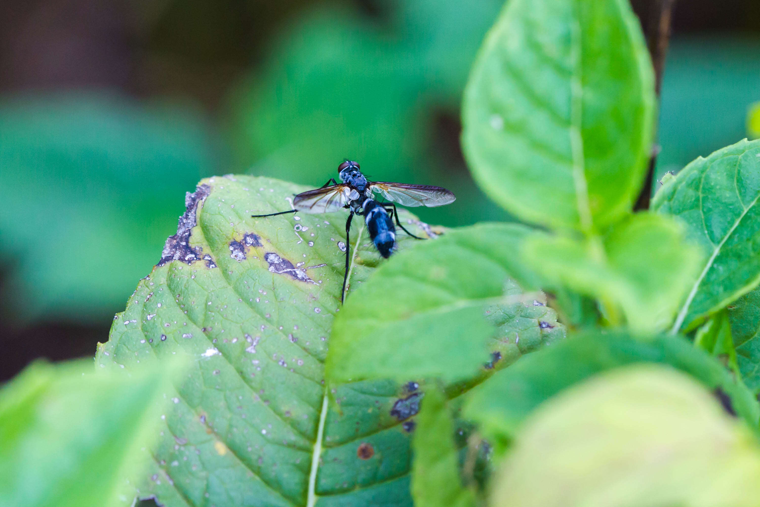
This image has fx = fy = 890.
### Please tell me the depth of the bright green leaf in sunlight seen at (443,310) as seen from the camera. Give it in cm.
about 8.1 cm

